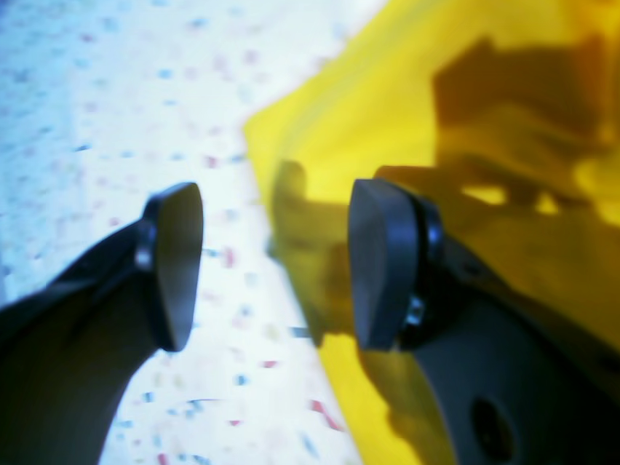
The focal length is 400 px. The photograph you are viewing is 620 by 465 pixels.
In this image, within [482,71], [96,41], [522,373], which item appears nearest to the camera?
[522,373]

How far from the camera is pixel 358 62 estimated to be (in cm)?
17.8

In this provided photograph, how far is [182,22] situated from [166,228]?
217 millimetres

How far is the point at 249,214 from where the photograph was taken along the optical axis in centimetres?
22.3

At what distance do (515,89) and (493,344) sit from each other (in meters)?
0.11

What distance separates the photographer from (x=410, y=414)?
17.1cm

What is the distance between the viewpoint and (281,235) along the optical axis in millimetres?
209

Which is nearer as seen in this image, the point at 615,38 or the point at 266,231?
the point at 615,38

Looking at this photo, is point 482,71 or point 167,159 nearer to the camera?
point 482,71

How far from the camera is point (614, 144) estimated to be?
13.6cm

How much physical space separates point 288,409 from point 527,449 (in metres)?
0.17

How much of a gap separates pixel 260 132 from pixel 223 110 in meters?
0.03

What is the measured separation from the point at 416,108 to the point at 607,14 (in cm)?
6.3

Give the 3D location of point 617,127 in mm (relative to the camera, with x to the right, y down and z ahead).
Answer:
(100, -34, 135)

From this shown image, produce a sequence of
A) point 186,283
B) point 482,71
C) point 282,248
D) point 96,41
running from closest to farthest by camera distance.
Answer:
point 186,283, point 482,71, point 282,248, point 96,41

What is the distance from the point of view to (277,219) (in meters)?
0.21

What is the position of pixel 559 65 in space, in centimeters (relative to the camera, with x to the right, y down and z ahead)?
(8.5, -5.7, 14.0)

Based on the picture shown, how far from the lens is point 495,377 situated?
6.9 centimetres

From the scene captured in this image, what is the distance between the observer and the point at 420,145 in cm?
16.0

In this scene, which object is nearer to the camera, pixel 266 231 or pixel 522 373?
pixel 522 373

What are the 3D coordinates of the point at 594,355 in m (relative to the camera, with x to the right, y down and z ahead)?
(0.041, 0.018, 0.059)

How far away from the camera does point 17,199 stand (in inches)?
17.46

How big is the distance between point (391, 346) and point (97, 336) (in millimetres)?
60
